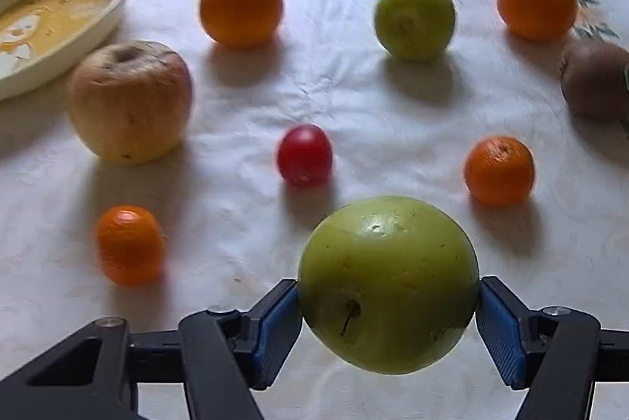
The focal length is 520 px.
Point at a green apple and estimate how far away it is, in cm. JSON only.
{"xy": [388, 271], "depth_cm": 12.5}
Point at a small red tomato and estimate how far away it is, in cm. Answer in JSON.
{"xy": [304, 156], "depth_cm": 24.4}
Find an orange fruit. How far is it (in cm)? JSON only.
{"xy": [242, 1], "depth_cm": 30.1}
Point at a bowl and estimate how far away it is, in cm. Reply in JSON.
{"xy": [16, 72], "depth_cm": 26.1}
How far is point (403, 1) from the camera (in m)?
0.295
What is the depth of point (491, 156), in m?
0.241
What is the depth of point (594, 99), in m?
0.277
